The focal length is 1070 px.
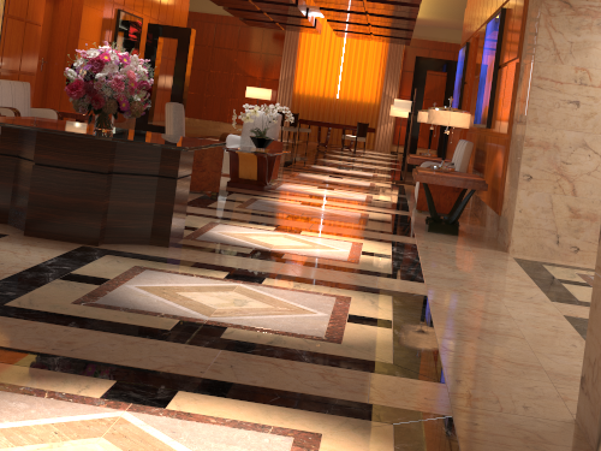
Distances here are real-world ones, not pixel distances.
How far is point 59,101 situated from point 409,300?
13.0 m

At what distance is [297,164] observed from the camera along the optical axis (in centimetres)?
2033

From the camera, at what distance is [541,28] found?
9.73 metres

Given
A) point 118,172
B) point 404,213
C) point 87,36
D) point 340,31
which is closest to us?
point 118,172

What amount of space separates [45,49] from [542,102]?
10941mm

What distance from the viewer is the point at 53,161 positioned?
23.4ft

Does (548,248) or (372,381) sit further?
(548,248)

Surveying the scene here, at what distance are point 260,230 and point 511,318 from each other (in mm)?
3183

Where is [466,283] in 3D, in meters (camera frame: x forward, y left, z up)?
(7.75, -1.19, -0.41)

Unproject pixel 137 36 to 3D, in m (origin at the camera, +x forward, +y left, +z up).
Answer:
(22.84, 3.54, 4.09)

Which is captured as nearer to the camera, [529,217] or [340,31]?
[529,217]

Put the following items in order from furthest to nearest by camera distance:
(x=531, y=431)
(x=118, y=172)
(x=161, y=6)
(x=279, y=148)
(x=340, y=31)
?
1. (x=340, y=31)
2. (x=161, y=6)
3. (x=279, y=148)
4. (x=118, y=172)
5. (x=531, y=431)

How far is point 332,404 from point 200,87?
31258 mm

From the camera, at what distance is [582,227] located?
9885mm

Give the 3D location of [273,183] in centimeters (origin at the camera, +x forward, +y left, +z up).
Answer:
(1473, 37, 58)

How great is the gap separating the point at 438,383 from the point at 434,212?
21.1ft

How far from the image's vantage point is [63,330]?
4737 millimetres

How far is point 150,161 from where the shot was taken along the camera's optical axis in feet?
24.4

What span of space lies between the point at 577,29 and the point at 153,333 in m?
6.22

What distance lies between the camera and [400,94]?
112 feet

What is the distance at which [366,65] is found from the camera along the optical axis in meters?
34.1

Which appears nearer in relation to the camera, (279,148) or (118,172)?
(118,172)

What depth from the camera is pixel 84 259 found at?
6.62m
